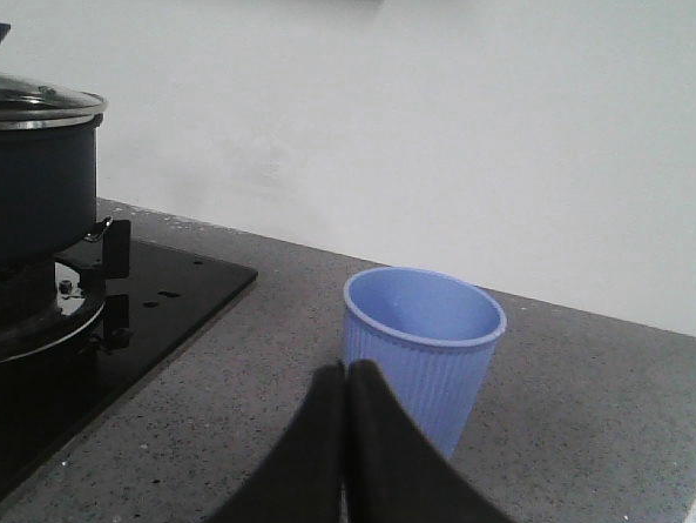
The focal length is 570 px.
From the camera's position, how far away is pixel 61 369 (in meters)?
0.360

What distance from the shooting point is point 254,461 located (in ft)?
1.037

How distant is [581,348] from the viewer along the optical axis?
490 mm

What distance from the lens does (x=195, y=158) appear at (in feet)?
2.015

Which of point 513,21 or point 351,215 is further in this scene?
point 351,215

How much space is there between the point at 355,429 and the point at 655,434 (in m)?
0.378

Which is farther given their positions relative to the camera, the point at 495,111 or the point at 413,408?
the point at 495,111

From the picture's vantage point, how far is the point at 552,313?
1.786 feet

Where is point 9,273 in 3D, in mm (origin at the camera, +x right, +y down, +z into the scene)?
(-209, 7, 360)

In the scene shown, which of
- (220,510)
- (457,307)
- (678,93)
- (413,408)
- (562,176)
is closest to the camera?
(220,510)

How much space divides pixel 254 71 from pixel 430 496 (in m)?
0.546

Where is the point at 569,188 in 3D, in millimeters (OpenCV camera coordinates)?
(201, -66, 521)

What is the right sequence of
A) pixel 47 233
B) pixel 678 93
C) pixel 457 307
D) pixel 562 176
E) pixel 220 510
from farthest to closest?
1. pixel 562 176
2. pixel 678 93
3. pixel 47 233
4. pixel 457 307
5. pixel 220 510

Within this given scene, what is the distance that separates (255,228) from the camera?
0.628m

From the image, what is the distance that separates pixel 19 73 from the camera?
25.02 inches

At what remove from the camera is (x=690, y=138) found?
0.478 metres

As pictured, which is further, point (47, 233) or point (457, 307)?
point (47, 233)

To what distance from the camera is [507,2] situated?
0.481m

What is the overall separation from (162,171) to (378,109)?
0.829 feet

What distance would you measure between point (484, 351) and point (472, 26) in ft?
1.116

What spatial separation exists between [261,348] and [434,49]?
0.301 meters

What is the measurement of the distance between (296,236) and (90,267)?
0.727 feet

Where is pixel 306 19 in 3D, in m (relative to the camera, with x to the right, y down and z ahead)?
(-0.038, -0.224, 0.531)
